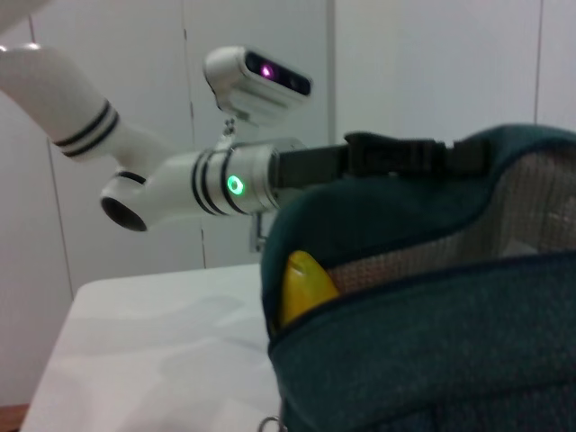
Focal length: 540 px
Estimate how far the surface at [63, 157] lies from the surface at [118, 39] in the physical scene.
Around 316 mm.
Estimate how far the surface at [251, 290] lies from the surface at [400, 73] in the physical scene.
Around 482 mm.
Estimate how far the surface at [92, 110] lies from the surface at [102, 356] in the physical scene.
Around 234 mm.
Tell me if the surface at [92, 110] is nearer to the camera than 270 mm. Write 1 for yes and 0 for no.
0
